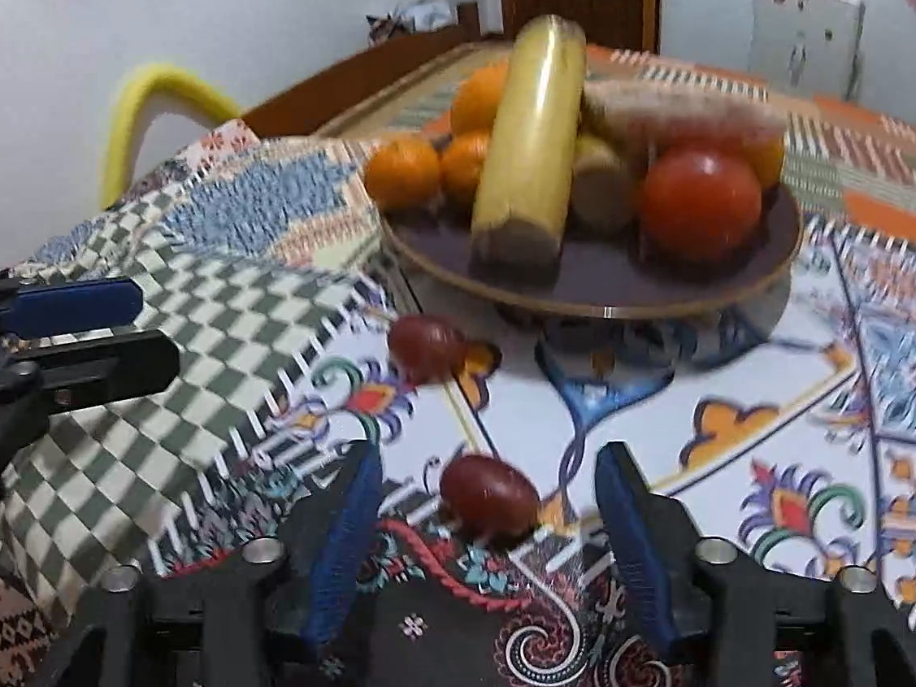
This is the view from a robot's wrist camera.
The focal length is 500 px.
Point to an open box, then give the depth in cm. This photo doesn't show any open box.
Point to a small dark-red oval fruit, then give the depth in cm. (489, 495), 12 cm
